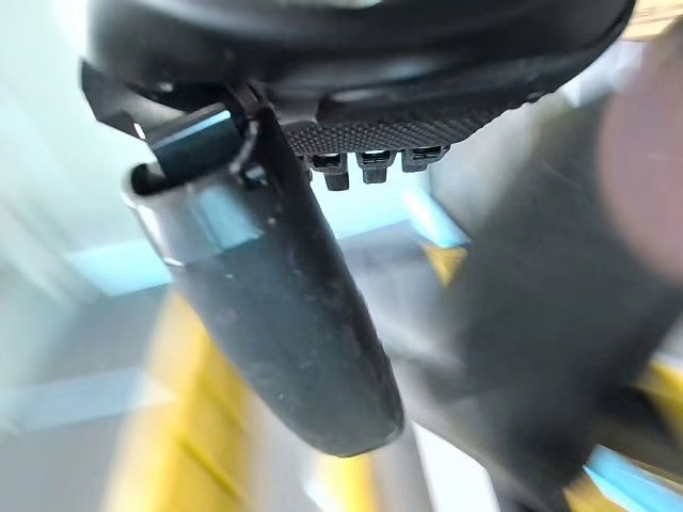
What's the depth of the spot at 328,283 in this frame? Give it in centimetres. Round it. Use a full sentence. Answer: The spot at 328,283 has a depth from the camera of 6 centimetres.
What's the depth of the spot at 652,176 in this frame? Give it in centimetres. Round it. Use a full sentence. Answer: The spot at 652,176 has a depth from the camera of 15 centimetres.
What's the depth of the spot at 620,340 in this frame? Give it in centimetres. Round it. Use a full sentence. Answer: The spot at 620,340 has a depth from the camera of 15 centimetres.
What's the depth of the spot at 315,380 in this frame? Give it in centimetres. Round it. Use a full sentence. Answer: The spot at 315,380 has a depth from the camera of 7 centimetres.
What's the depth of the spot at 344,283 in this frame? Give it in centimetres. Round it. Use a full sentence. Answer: The spot at 344,283 has a depth from the camera of 7 centimetres.
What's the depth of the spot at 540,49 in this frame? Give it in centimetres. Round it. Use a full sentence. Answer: The spot at 540,49 has a depth from the camera of 5 centimetres.
